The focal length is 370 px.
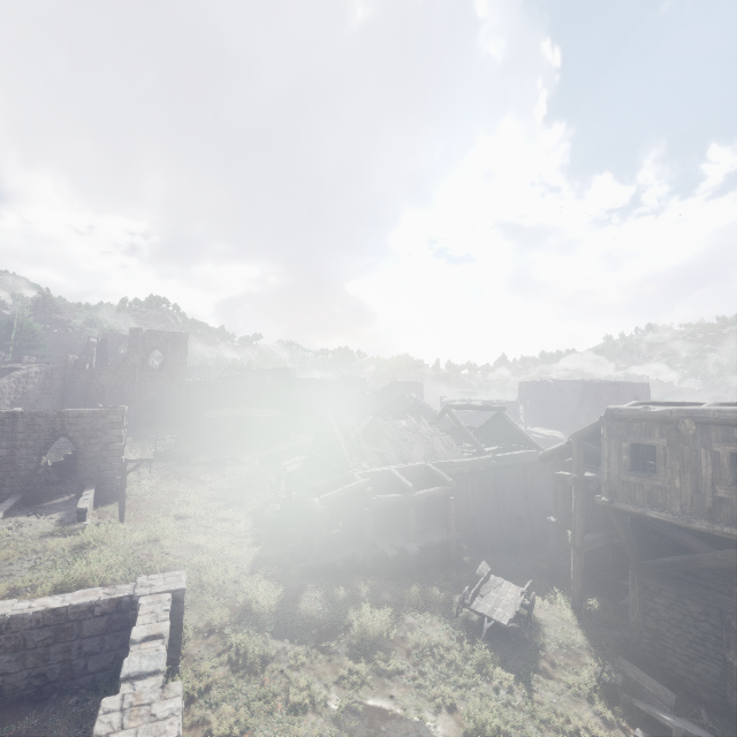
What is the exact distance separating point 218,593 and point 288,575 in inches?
114

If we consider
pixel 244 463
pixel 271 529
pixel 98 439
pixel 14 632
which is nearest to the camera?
pixel 14 632

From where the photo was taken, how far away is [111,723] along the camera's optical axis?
6.12 meters

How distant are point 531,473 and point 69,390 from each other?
43.9 metres

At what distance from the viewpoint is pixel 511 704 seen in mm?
10500

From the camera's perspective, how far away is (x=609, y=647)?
13.0m

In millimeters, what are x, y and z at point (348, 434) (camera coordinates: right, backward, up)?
(-1246, -22781, -4094)

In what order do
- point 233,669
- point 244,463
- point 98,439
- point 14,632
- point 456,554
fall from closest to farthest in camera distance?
point 14,632 → point 233,669 → point 456,554 → point 98,439 → point 244,463

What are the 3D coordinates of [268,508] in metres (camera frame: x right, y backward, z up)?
(-6.71, -24.81, -9.42)

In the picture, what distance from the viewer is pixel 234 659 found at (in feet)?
36.2

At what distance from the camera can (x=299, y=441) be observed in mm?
42250

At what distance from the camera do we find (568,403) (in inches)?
2201

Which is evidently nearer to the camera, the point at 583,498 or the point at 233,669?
the point at 233,669

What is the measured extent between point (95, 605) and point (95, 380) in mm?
37095

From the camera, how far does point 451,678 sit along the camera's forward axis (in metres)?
11.1

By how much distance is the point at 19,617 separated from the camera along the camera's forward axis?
9.13 metres

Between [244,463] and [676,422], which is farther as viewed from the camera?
[244,463]

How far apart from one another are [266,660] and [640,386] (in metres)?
45.7

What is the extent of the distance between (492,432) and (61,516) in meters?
27.9

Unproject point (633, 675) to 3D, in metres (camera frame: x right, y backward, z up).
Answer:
(8.36, -11.61, -9.67)

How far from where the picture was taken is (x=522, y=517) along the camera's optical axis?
2314 centimetres

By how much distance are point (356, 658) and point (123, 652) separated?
21.8ft
